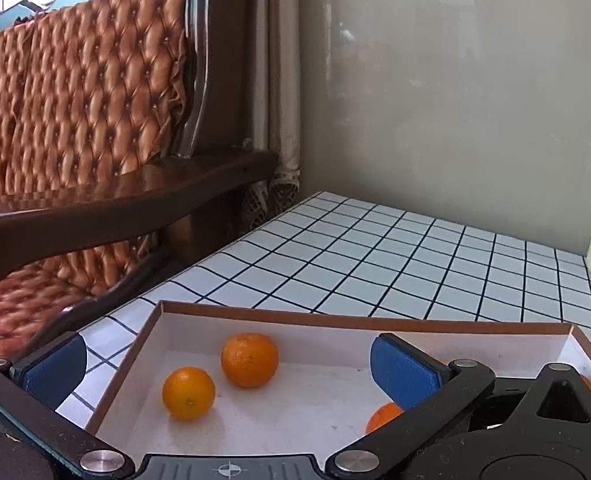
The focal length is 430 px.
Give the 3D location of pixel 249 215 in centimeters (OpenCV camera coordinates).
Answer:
(-7.6, -4.1, 71.4)

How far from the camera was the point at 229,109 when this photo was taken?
2.084 feet

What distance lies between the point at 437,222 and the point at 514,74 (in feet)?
0.813

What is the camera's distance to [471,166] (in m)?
0.613

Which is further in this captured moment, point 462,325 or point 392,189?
point 392,189

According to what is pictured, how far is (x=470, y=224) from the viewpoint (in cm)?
64.1

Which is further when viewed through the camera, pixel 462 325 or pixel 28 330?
pixel 28 330

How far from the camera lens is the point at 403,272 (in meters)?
0.472

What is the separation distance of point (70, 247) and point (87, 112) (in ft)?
1.266

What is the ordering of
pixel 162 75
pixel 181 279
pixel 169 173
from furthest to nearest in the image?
pixel 162 75, pixel 169 173, pixel 181 279

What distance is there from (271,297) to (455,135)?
0.395m

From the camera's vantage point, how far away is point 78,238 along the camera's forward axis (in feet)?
1.230

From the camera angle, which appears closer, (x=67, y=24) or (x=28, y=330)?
(x=28, y=330)

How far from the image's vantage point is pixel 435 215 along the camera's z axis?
664 mm

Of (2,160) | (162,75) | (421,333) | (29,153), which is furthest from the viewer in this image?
(2,160)

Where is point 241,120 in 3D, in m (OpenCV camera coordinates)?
(-0.084, -0.191, 0.676)

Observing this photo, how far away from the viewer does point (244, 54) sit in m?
0.637

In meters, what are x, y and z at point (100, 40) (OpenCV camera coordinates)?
(-0.324, -0.344, 0.632)

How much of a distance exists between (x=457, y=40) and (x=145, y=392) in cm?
59.8

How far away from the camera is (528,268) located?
0.491m

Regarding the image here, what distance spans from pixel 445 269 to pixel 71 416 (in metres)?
0.405

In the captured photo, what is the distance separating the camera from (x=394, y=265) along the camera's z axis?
1.593ft

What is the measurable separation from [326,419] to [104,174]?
1.736 ft
